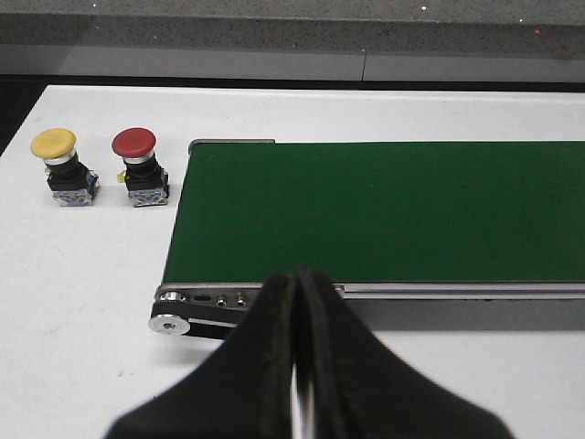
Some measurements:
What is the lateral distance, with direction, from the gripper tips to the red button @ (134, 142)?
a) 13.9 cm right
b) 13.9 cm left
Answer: b
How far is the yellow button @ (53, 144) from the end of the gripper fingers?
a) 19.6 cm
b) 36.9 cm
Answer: b
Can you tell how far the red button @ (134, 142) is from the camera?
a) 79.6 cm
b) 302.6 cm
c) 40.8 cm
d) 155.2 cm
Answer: c
